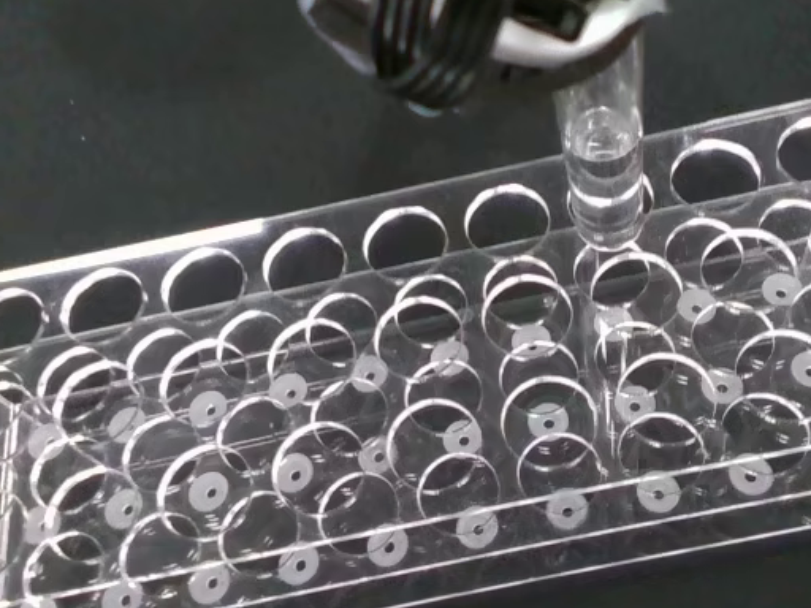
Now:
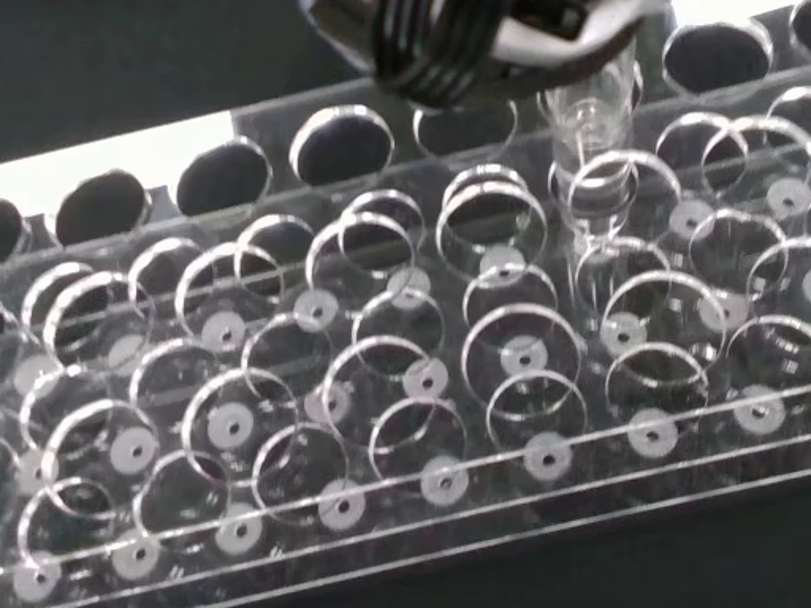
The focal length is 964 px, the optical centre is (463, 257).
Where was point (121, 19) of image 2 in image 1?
[204, 115]
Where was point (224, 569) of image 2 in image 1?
[283, 597]
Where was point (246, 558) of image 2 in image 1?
[304, 587]
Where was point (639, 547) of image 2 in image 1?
[645, 591]
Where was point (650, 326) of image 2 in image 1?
[657, 398]
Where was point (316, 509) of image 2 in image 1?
[365, 547]
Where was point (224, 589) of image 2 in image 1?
out of view
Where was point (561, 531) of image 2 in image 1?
[577, 574]
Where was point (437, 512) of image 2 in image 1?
[471, 553]
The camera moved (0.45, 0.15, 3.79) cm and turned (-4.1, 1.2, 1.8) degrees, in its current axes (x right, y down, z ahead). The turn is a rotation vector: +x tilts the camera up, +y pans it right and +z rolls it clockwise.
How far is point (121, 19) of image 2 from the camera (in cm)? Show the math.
In image 1: (204, 115)
Lens distortion: small
With the camera's turn undone = (204, 115) rotated by (4.1, -1.2, -1.8) degrees = (173, 51)
Parallax in x = 173 - 121 = 52 px
Pixels from centre = 173 - 463 = -290 px
Depth = (focal length * move right - pixels from centre * move ahead) / parallax = (964 * 0.45 - (-290) * 3.79) / 52 = (433.8 - (-1099.1)) / 52 = 1532.9 / 52 = 29.5 cm
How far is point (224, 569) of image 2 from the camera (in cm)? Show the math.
In image 1: (283, 597)
Lens distortion: small
With the camera's turn undone = (283, 597) rotated by (4.1, -1.2, -1.8) degrees = (276, 528)
Parallax in x = 276 - 224 = 52 px
Pixels from centre = 276 - 463 = -187 px
Depth = (focal length * move right - pixels from centre * move ahead) / parallax = (964 * 0.45 - (-187) * 3.79) / 52 = (433.8 - (-708.73)) / 52 = 1142.53 / 52 = 22.0 cm
